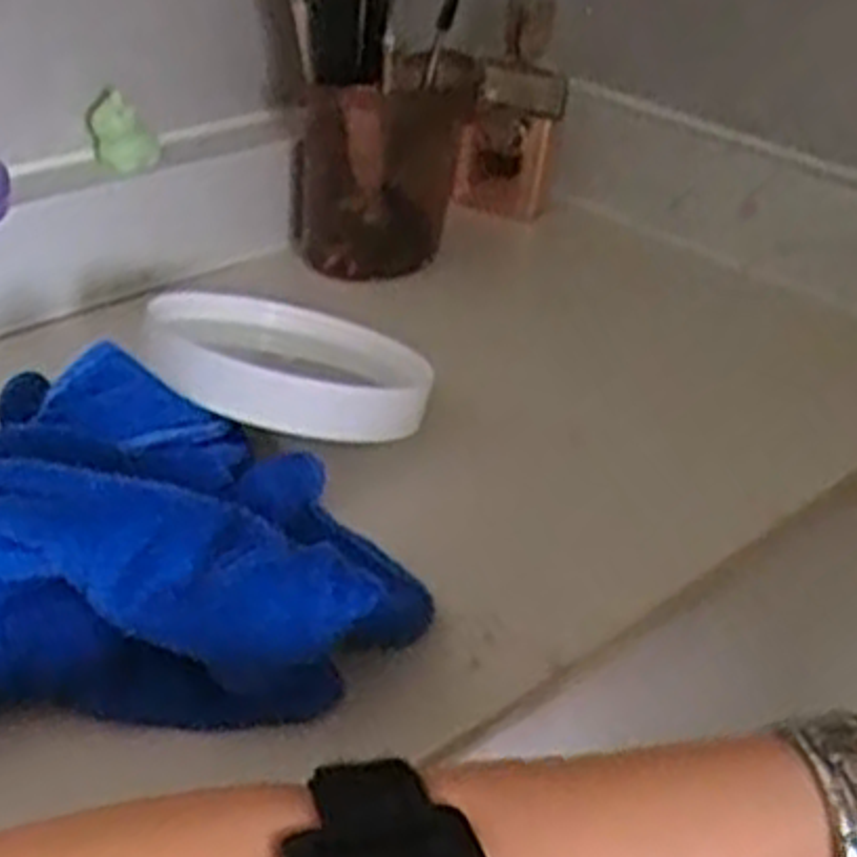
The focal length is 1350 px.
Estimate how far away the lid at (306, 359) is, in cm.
48.2
